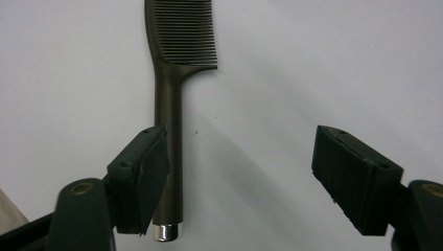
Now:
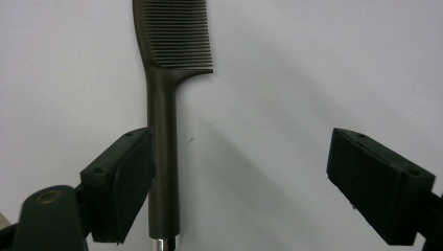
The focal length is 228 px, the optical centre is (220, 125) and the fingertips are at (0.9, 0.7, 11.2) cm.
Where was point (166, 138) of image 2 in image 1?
[171, 128]
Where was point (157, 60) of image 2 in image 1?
[165, 56]
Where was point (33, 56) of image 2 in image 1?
[53, 55]
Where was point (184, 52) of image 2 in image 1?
[190, 49]
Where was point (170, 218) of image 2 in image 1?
[174, 205]
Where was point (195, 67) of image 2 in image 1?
[201, 63]
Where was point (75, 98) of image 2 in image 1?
[88, 93]
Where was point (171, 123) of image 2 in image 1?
[177, 115]
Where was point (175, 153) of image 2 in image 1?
[179, 143]
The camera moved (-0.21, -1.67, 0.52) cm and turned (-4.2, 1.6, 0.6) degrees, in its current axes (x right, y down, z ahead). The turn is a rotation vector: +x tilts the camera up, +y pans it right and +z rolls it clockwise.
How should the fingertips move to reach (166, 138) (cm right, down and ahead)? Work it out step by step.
In image 1: (171, 128)
Lens distortion: small
Without the rotation = (171, 128) rotated by (4.2, -1.6, -0.6) degrees = (164, 112)
Shift in y = 112 − 138 = -26 px
Pixels from centre = 112 − 125 = -13 px
Depth = (focal length × move down − pixels from centre × move ahead) ÷ shift = (228 × (-1.67) − (-13) × 0.52) ÷ (-26) = (-380.76 − (-6.76)) ÷ (-26) = -374 ÷ (-26) = 14.4 cm
Right of the camera = (x − centre x) × depth ÷ focal length = (166 − 220) × 14.4 ÷ 228 = -3.4 cm
Down from the camera = (y − centre y) × depth ÷ focal length = (138 − 125) × 14.4 ÷ 228 = 0.8 cm
Offset = (right, down, depth) − fingertips = (-3.4, 0.8, 14.4) − (0.9, 0.7, 11.2) = (-4.3, 0.1, 3.2) cm
Between the fingers? no
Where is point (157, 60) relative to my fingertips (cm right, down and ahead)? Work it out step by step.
In image 1: (165, 56)
Lens distortion: small
Without the rotation = (165, 56) rotated by (4.2, -1.6, -0.6) degrees = (156, 37)
Shift in y = 37 − 60 = -23 px
Pixels from centre = 37 − 125 = -88 px
Depth = (focal length × move down − pixels from centre × move ahead) ÷ shift = (228 × (-1.67) − (-88) × 0.52) ÷ (-23) = (-380.76 − (-45.76)) ÷ (-23) = -335 ÷ (-23) = 14.6 cm
Right of the camera = (x − centre x) × depth ÷ focal length = (157 − 220) × 14.6 ÷ 228 = -4.0 cm
Down from the camera = (y − centre y) × depth ÷ focal length = (60 − 125) × 14.6 ÷ 228 = -4.2 cm
Offset = (right, down, depth) − fingertips = (-4.0, -4.2, 14.6) − (0.9, 0.7, 11.2) = (-4.9, -4.9, 3.4) cm
Between the fingers? no
